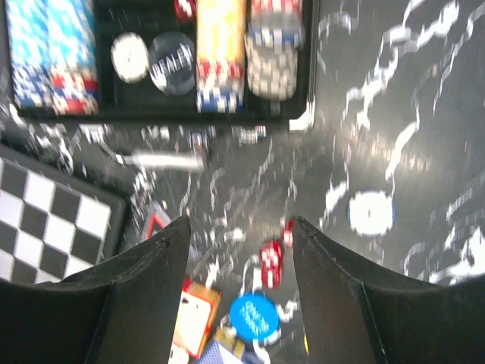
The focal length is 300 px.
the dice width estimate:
0.8 inches
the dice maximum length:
1.8 inches
